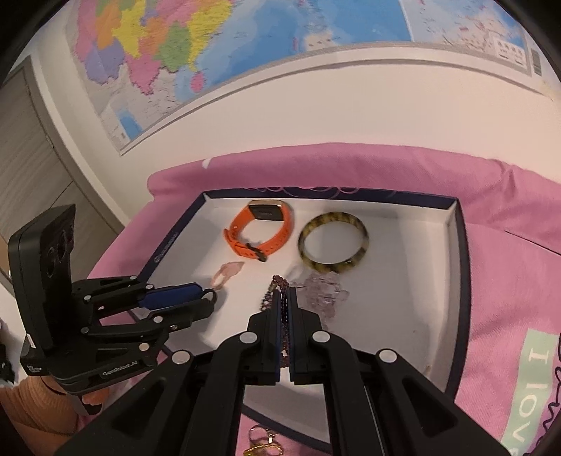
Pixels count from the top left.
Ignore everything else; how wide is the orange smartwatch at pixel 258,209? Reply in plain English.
The estimated width of the orange smartwatch at pixel 258,209 is 6.7 centimeters.
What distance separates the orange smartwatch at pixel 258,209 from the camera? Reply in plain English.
Measured from the camera, the orange smartwatch at pixel 258,209 is 22.4 centimeters away.
